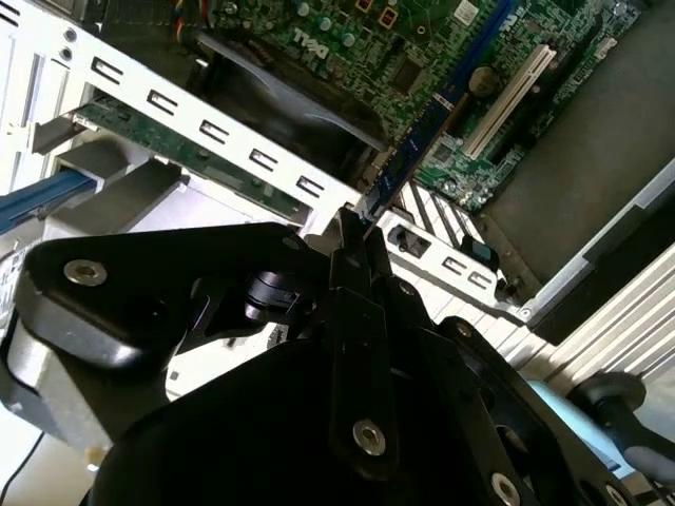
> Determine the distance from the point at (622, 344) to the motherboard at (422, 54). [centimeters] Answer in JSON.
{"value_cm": 35.9}
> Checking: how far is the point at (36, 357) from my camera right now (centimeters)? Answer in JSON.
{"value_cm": 6.9}
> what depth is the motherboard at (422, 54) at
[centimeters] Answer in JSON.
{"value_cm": 29.2}
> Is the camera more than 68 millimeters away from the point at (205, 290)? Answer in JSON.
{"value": true}
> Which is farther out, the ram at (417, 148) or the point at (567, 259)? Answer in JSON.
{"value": "point at (567, 259)"}
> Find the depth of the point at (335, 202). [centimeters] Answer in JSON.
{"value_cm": 17.9}
